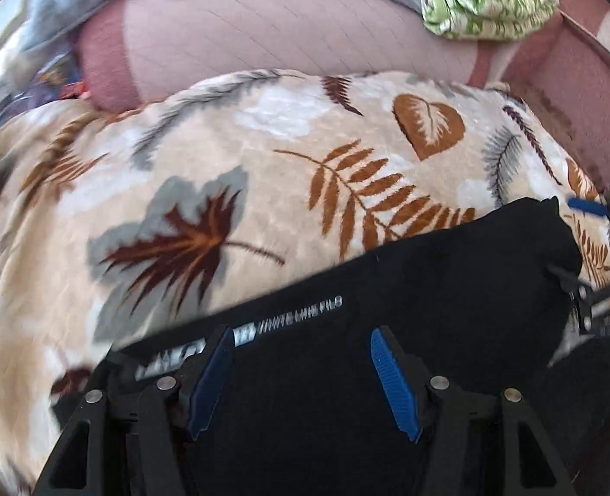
Prompt: Would you say the black pants located at column 391, row 299 lies more than 7.1 cm from where the camera is? (yes/no)
Response: yes

Prompt: how far apart the leaf-print blanket located at column 261, row 150 and pixel column 319, row 59
Response: 23.0 cm

Prompt: Range to pixel column 425, row 280?
Response: 16.7 cm

